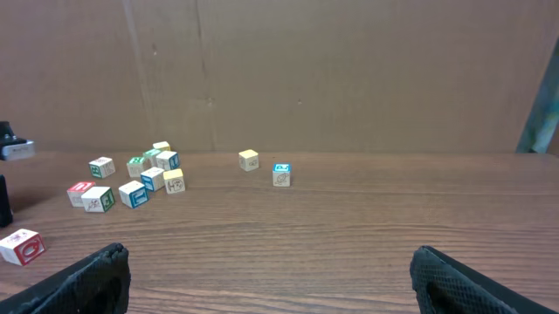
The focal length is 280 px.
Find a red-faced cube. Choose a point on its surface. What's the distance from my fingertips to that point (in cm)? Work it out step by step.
Where the fingertips would meet: pixel (276, 259), depth ≈ 9.5 cm
Red-faced cube: pixel (76, 191), depth ≈ 44.8 cm
Forward = object depth − fingertip depth = 44.8 − 9.5 = 35.3 cm
Right of the fingertips ≈ -32.0 cm
Down from the fingertips ≈ 2.2 cm
Total distance = √(forward² + right² + down²) = √(35.3² + (-32.0)² + 2.2²) = 47.7 cm
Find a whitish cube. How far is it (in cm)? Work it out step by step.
Pixel: (98, 199)
Opposite edges: (98, 187), (98, 212)
Apparent size = 212 − 187 = 25 px
Real size ≈ 4.0 cm
Depth = focal length × real size ÷ apparent size = 280 × 4.0 ÷ 25 = 44.8 cm
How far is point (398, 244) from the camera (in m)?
0.357
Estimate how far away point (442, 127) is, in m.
0.592
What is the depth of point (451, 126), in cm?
58.9
